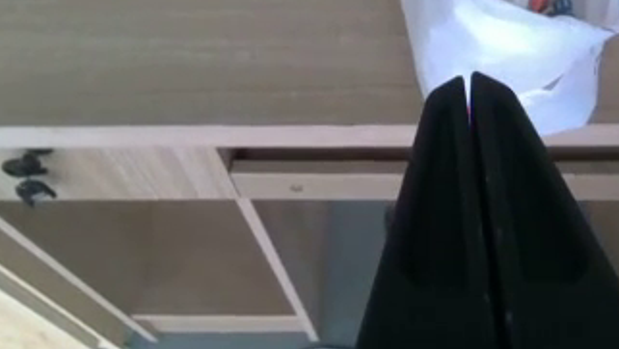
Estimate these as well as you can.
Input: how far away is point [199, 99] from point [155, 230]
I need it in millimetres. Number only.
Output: 709
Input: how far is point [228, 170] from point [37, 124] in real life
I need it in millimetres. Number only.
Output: 157
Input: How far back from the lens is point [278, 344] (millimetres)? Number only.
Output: 1182
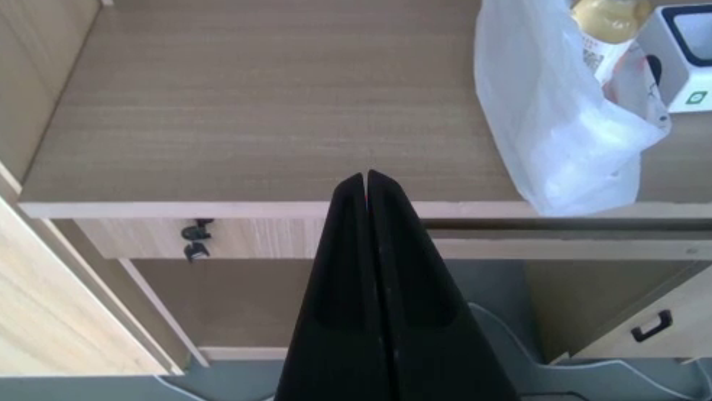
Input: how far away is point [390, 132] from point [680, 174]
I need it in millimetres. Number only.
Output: 316
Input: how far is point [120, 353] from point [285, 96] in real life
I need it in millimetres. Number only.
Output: 655
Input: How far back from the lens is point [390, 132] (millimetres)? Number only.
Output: 550
